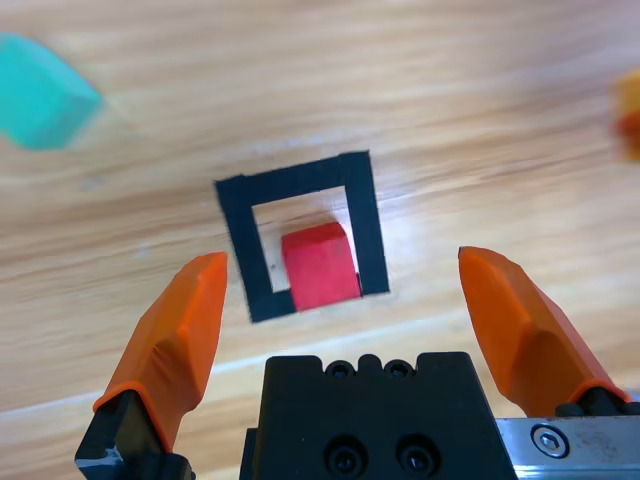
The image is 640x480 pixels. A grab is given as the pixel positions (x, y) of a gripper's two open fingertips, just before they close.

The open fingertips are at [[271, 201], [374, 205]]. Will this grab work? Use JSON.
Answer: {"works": false, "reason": "slips"}

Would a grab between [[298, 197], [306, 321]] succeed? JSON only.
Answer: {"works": true}

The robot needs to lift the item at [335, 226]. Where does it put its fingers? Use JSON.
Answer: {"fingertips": [[271, 270], [363, 249]]}

